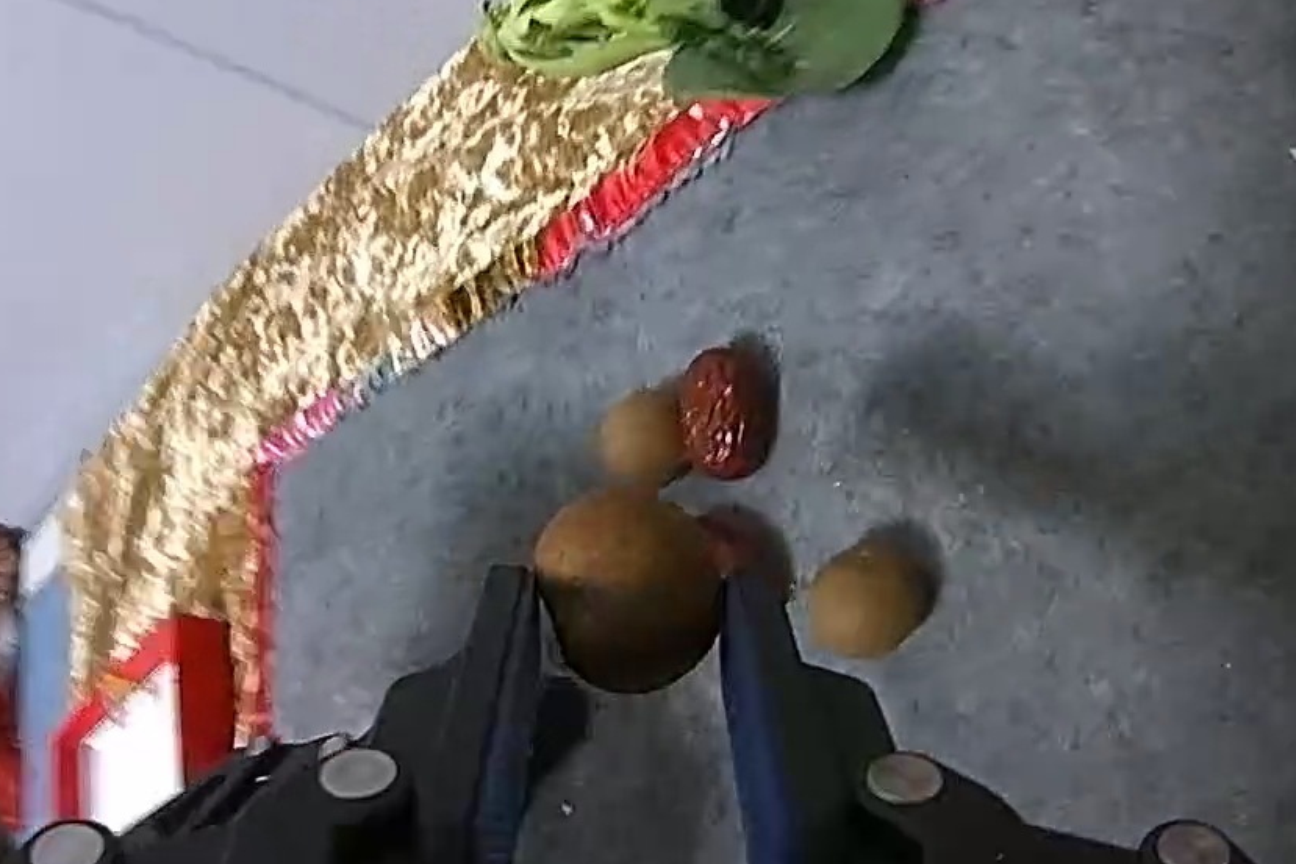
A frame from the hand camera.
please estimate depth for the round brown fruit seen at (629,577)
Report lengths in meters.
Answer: 0.106 m.
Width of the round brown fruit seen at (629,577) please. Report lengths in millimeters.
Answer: 20 mm.
